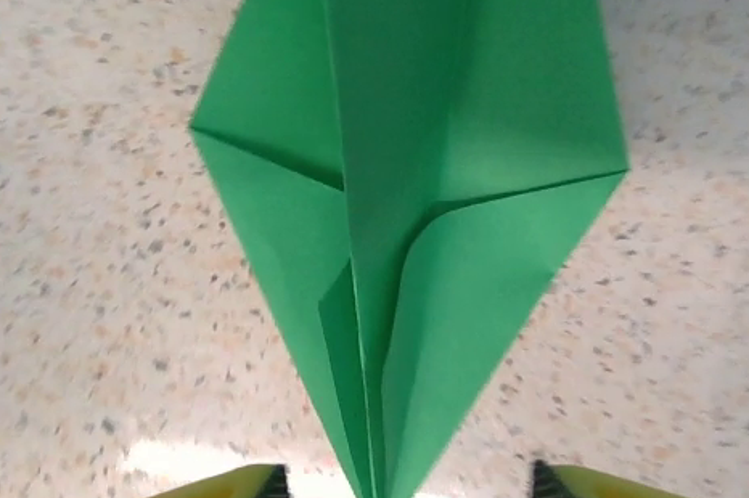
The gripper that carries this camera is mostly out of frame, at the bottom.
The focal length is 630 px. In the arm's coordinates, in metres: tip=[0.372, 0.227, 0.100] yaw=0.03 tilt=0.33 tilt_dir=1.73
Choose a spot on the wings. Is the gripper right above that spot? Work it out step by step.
Wings: pixel (417, 113)
Spot straight below the gripper: (423, 350)
Error right in the picture ≈ 0.000 m
Error up in the picture ≈ 0.062 m
Picture right, in the arm's axes = (cos(yaw), sin(yaw)) = (cos(0.03), sin(0.03)) = (1.000, 0.030)
Picture up, in the arm's axes = (-sin(yaw), cos(yaw)) = (-0.030, 1.000)
Move = error right × picture right + error up × picture up = 0.000 × (1.000, 0.030) + 0.062 × (-0.030, 1.000) = (-0.002, 0.062) m
New position = tip + move = (0.372, 0.227) + (-0.002, 0.062) = (0.370, 0.289) m
Distance to move = √((-0.002)² + 0.062²) = 0.062 m
Lined up (within 0.02 m)? 0.062 ≥ 0.02, so no
